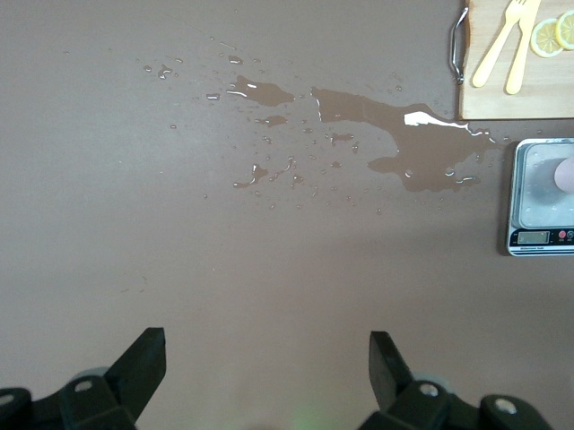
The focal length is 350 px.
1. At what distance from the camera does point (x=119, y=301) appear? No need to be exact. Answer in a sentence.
The camera depth at point (x=119, y=301) is 638 millimetres.
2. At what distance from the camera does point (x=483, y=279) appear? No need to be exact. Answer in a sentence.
The camera depth at point (x=483, y=279) is 638 millimetres.
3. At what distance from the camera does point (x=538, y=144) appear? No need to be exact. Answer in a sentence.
The camera depth at point (x=538, y=144) is 560 millimetres.
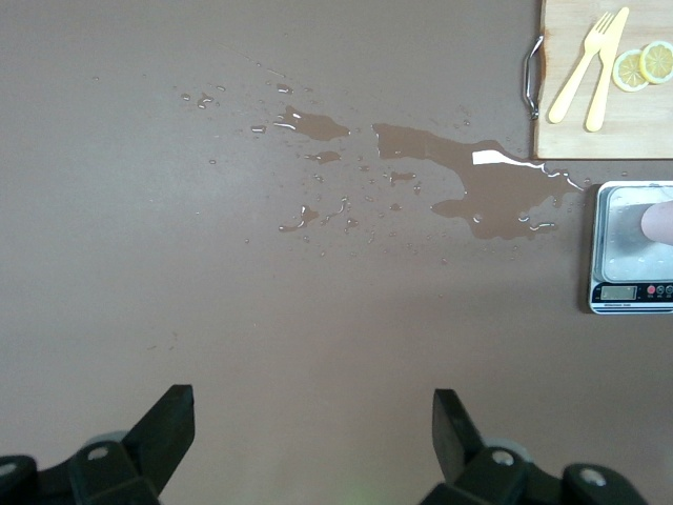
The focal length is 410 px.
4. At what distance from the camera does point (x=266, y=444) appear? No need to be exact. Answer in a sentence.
The camera depth at point (x=266, y=444) is 674 millimetres.
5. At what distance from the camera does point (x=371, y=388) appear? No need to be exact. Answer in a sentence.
The camera depth at point (x=371, y=388) is 662 millimetres.
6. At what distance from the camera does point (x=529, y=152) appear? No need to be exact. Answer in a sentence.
The camera depth at point (x=529, y=152) is 613 millimetres.
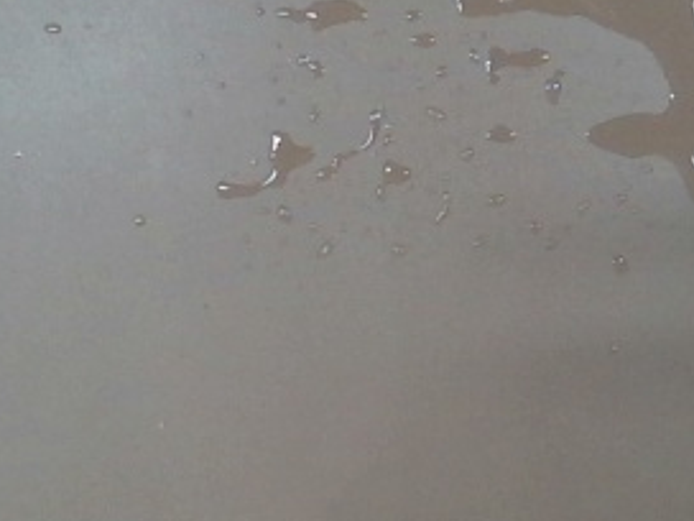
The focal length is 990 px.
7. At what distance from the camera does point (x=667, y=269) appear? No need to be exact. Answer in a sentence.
The camera depth at point (x=667, y=269) is 627 millimetres.
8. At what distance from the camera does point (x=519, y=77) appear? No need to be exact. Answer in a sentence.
The camera depth at point (x=519, y=77) is 612 millimetres.
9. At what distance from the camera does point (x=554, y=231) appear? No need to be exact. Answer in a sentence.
The camera depth at point (x=554, y=231) is 625 millimetres.
